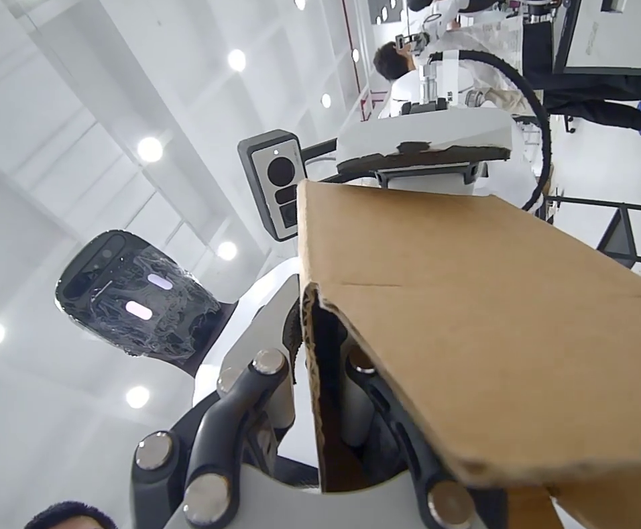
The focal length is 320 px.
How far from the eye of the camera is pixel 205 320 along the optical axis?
50.2cm

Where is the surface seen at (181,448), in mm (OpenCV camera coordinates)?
(-31, 41, 70)

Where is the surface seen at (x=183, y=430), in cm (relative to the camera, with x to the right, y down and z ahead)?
(-3.3, 4.0, 7.5)

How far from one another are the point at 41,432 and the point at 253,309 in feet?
12.993

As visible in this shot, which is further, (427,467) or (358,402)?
(358,402)

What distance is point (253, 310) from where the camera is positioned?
1.323 ft

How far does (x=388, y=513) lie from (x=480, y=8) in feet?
8.066

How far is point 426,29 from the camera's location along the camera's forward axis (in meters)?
1.446

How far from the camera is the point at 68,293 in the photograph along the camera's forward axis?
44.9cm

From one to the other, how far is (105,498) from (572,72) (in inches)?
198.43

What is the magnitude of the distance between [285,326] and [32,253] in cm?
391.1

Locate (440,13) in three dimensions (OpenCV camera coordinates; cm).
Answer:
(56.8, -120.2, 153.6)

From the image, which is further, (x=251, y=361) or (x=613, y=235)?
(x=613, y=235)

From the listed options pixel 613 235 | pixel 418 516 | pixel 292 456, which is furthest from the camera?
pixel 613 235

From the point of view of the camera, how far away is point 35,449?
2.926 m

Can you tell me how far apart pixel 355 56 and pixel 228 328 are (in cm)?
710.5

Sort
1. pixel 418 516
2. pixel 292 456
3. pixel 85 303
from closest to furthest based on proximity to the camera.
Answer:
pixel 418 516
pixel 292 456
pixel 85 303

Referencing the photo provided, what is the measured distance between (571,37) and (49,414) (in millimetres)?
4420

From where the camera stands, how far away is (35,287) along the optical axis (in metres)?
2.995

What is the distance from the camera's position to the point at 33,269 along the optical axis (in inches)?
117.71

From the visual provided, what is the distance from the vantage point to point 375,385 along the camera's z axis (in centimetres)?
7.5

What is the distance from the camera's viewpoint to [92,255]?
1.553 ft

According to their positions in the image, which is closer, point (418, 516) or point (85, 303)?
point (418, 516)
